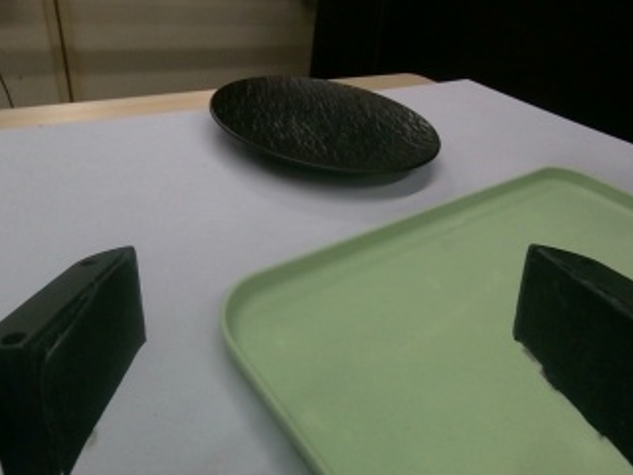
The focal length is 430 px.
Q1. From where the camera stands, is pixel <228, 34> or the plate @ <323, 123> closer?
A1. the plate @ <323, 123>

Q2. Looking at this photo, what's the depth of pixel <341, 163> (meters)?
A2. 0.343 m

Q3. What's the camera depth reading for pixel <260, 58> (meters)?
A3. 1.777 m

